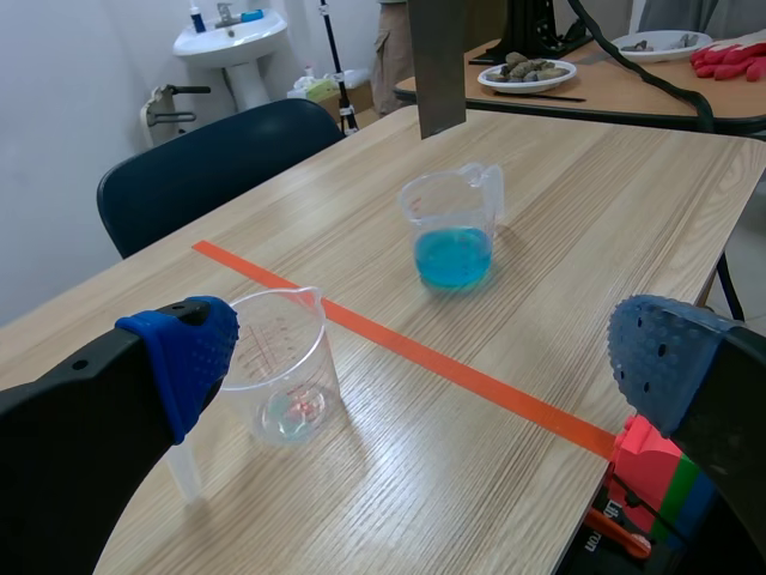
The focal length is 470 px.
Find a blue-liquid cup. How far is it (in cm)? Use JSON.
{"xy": [448, 246], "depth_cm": 42.4}
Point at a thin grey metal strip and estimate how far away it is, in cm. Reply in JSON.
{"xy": [437, 20], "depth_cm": 32.0}
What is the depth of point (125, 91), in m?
2.146
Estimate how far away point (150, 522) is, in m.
0.317
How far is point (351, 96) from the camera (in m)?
2.270
